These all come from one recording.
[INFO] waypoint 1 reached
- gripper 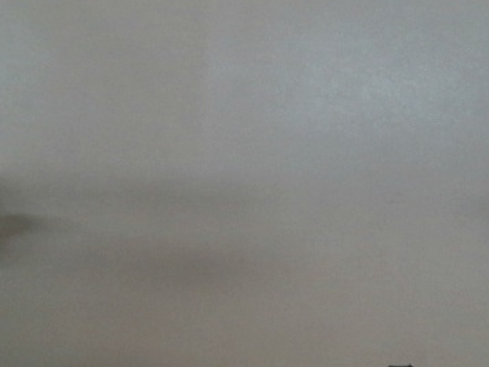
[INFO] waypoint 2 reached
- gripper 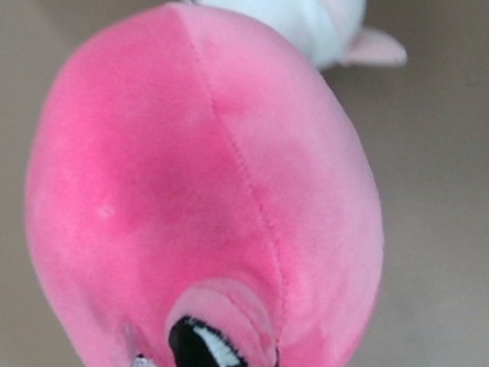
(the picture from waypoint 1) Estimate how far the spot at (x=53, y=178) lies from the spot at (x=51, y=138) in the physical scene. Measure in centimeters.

4.9

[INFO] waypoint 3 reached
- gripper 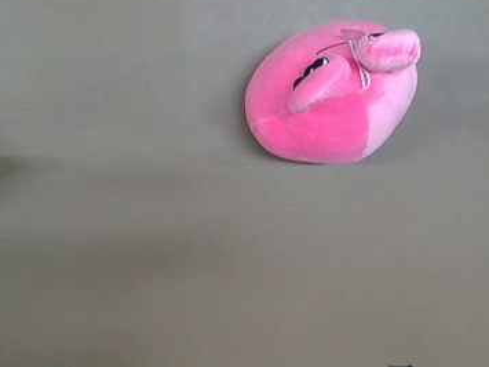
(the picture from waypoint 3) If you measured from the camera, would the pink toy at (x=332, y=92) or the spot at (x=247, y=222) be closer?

pink toy at (x=332, y=92)

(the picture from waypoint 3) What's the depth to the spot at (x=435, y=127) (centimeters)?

65.2

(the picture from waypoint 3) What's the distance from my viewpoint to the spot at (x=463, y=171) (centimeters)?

66.2

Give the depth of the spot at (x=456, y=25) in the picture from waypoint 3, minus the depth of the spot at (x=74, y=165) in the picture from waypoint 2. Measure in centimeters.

45.1

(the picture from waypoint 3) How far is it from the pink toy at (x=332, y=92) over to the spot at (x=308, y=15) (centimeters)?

19.0

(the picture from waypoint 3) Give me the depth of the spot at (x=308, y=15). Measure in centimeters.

62.7

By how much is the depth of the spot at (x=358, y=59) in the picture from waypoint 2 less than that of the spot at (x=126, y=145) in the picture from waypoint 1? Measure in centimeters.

34.0

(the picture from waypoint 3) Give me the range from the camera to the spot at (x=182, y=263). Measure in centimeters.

68.0

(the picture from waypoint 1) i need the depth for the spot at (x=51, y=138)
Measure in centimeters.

66.5

